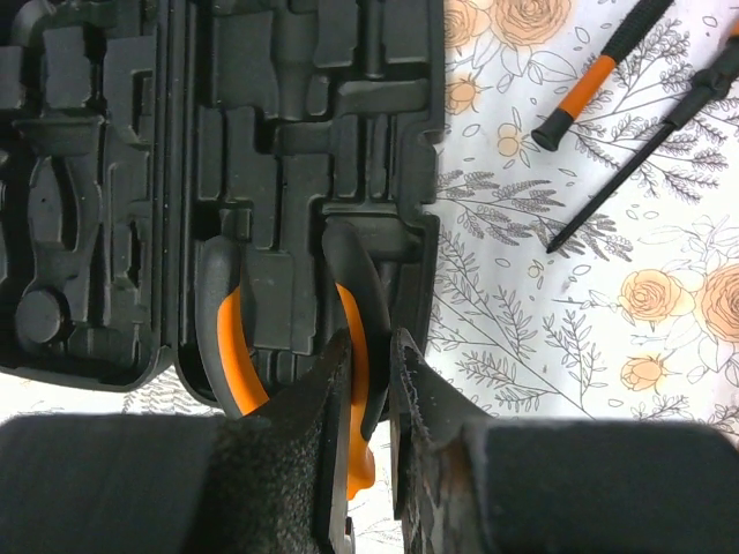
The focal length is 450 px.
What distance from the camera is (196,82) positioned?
0.25 metres

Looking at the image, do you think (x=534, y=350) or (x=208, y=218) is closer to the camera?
(x=534, y=350)

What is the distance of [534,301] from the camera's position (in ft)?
0.78

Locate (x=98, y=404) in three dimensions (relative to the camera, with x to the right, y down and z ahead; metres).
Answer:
(-0.189, 0.084, 0.308)

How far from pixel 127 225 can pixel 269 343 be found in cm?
11.0

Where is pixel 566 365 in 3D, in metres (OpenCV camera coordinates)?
(0.101, 0.044, 0.236)

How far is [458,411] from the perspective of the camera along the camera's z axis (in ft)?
0.26

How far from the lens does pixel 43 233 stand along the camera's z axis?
28.8cm

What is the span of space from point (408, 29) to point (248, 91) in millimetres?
95

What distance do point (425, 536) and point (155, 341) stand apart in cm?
23.0

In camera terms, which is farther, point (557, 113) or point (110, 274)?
point (110, 274)

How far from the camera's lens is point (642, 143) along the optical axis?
22.3 cm

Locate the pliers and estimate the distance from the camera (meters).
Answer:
(229,346), 0.134 meters

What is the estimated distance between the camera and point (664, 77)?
0.22m

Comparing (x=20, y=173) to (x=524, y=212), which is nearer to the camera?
(x=524, y=212)

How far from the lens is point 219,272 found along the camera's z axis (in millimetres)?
131

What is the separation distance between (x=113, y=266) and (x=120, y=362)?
0.07 meters

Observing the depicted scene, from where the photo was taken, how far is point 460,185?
245mm
